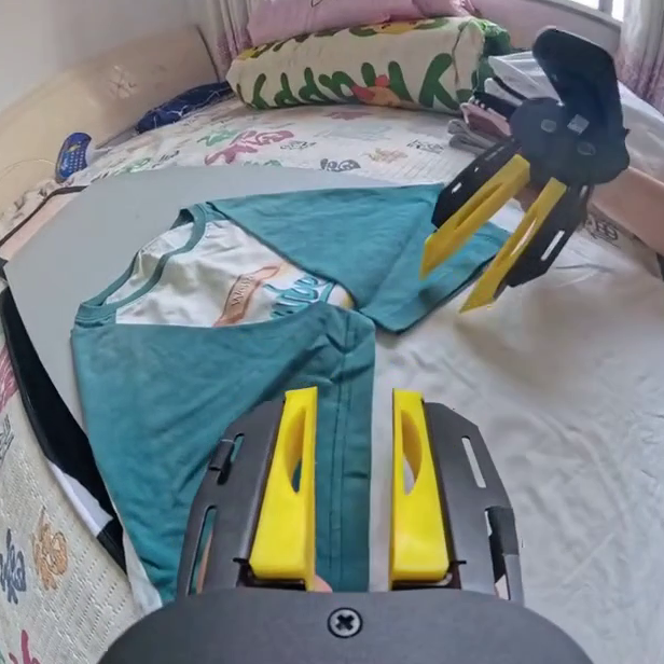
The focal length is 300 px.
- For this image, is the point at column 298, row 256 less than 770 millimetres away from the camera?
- Yes.
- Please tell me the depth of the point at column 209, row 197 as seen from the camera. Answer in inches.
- 23.0 inches.
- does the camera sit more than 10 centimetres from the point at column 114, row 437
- Yes.
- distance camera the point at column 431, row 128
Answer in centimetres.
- 80.4 centimetres.
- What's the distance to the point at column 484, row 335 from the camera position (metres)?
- 0.291 metres.
